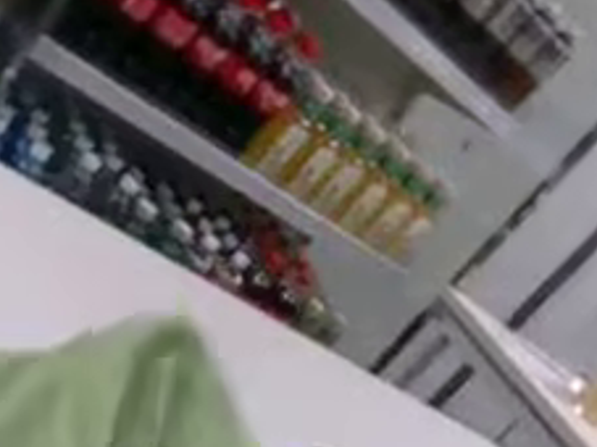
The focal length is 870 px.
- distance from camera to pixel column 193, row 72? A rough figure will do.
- Along the camera's viewing axis, pixel column 193, row 72 is 139 centimetres out.
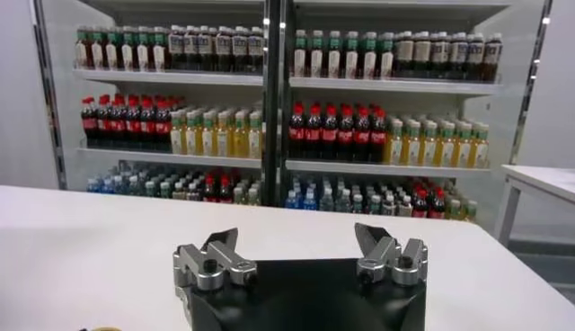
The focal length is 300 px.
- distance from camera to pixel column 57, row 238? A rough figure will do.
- Along the camera's viewing axis, pixel column 57, row 238 is 47 centimetres out.
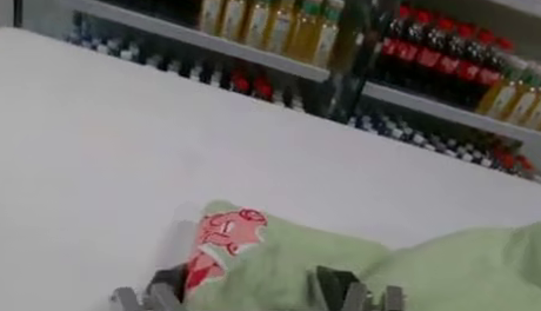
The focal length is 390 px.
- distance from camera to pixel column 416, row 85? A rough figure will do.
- Along the camera's viewing axis, pixel column 416, row 85 is 133 centimetres out.
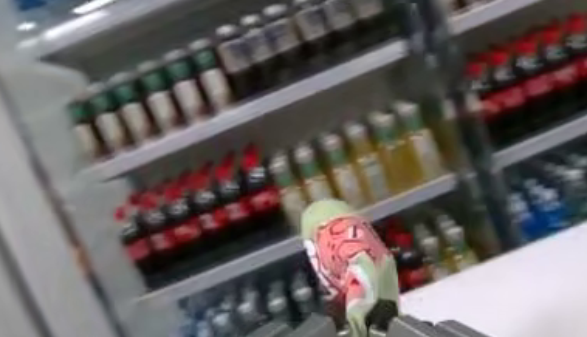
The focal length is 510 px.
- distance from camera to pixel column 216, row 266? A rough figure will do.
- Along the camera's viewing axis, pixel column 216, row 266 is 132 centimetres out.
